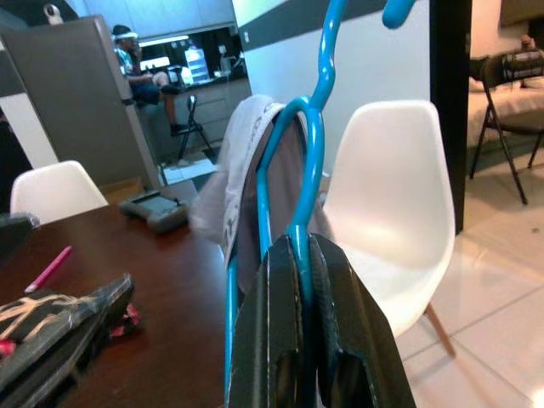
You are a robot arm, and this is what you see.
The camera sees the spot at pixel (475, 325) at a depth of 0.981 m.
Along the camera's viewing axis, the spot at pixel (394, 265) is 0.839 m out.
From the lens, the spot at pixel (307, 167) is about 0.104 m away.
Of the spot at pixel (524, 389) and the spot at pixel (314, 113), the lower depth value goes to the spot at pixel (314, 113).
